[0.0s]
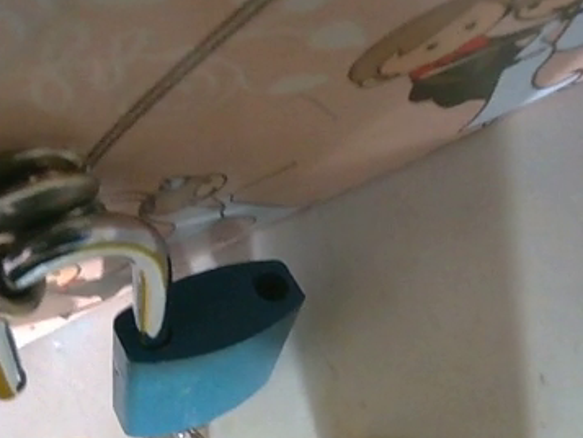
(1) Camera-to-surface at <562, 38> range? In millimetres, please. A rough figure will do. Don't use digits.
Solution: sixty-six millimetres
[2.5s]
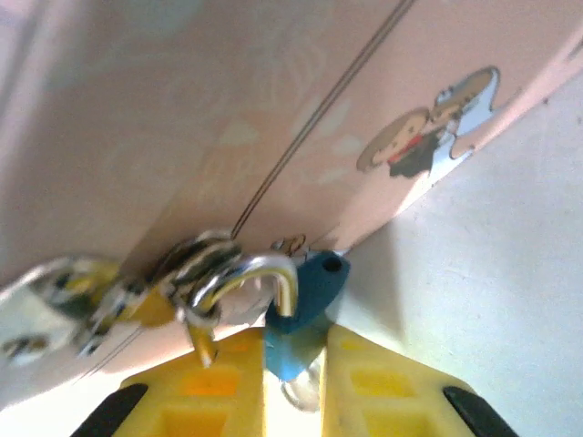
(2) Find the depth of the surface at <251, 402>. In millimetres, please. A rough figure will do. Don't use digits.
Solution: sixty millimetres
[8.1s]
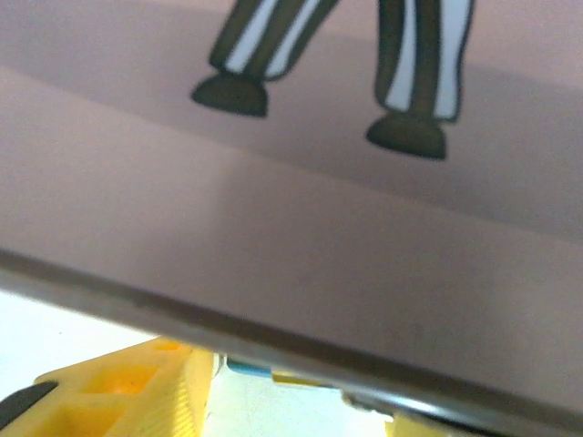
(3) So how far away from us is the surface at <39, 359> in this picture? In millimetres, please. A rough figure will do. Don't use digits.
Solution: one hundred nine millimetres
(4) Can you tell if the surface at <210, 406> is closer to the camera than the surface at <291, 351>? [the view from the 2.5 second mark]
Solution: yes
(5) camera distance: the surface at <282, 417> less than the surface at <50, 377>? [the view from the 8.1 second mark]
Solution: no
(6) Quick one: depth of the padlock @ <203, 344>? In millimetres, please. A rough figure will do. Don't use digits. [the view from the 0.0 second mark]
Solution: seventy-eight millimetres
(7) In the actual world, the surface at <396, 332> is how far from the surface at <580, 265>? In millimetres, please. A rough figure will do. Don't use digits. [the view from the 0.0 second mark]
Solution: twenty-six millimetres
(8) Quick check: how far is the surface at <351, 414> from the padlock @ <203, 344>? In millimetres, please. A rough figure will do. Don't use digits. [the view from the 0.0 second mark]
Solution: thirty-one millimetres
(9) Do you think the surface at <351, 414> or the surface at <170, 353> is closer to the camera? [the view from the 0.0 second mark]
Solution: the surface at <170, 353>
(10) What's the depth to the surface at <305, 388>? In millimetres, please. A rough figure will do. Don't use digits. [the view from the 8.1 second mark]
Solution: one hundred seven millimetres
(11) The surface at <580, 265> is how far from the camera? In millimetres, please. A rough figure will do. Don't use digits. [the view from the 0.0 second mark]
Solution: eighty-four millimetres
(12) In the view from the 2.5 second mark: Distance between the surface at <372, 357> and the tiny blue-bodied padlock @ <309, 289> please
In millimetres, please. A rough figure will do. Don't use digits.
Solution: twenty millimetres
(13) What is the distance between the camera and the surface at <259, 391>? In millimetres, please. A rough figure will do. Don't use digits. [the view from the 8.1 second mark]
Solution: one hundred seven millimetres
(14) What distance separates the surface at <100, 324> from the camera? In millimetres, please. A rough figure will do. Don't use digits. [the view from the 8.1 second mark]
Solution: one hundred ten millimetres
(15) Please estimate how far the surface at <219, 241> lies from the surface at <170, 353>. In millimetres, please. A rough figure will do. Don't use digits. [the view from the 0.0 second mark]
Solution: thirty millimetres
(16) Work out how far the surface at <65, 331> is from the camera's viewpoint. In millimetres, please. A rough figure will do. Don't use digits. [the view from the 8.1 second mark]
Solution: one hundred ten millimetres
